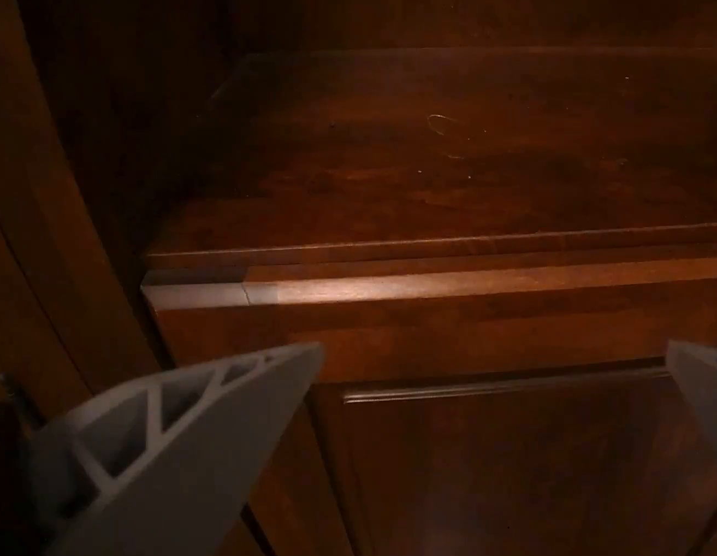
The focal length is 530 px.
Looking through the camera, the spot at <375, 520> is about 0.363 meters away.
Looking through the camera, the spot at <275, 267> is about 0.240 meters away.
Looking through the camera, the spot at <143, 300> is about 0.248 meters away.
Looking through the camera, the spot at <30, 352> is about 0.259 meters away.
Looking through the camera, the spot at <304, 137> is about 0.322 meters away.
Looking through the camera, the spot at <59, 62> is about 0.190 meters away.
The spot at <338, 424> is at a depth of 0.289 meters.
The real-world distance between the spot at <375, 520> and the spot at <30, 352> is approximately 0.229 meters.
